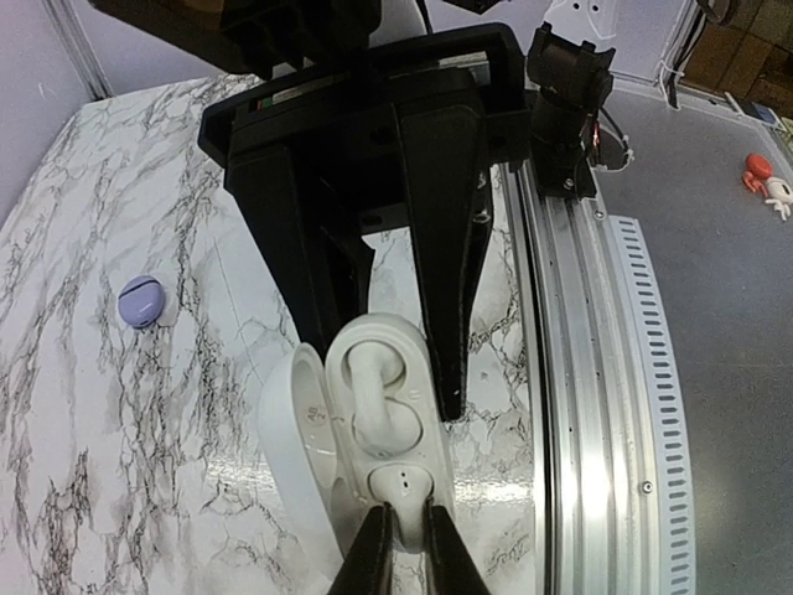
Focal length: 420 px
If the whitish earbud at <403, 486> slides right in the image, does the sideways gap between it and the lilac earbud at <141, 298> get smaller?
no
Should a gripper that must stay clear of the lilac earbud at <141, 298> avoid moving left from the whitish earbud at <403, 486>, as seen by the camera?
yes
